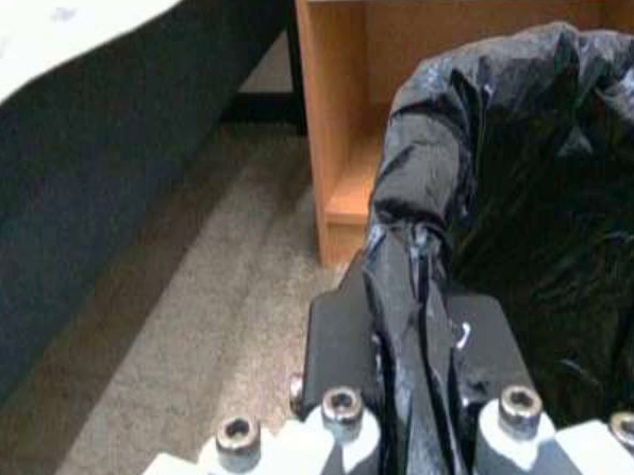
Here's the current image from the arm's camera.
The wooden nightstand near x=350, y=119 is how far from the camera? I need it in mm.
Approximately 819 millimeters.

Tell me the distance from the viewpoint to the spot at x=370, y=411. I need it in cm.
Close to 9.8 centimeters.

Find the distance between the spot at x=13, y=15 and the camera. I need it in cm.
Approximately 29.0 centimeters.

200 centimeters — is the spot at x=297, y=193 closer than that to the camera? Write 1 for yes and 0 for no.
1

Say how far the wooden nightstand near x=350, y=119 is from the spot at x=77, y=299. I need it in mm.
Around 503 millimeters, point to point.

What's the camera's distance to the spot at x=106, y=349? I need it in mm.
Looks like 682 millimeters.

